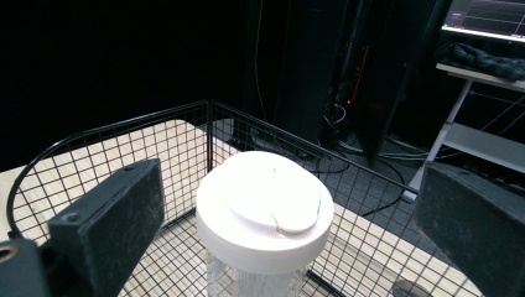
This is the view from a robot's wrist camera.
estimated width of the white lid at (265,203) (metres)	0.078
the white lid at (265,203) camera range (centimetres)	14.5
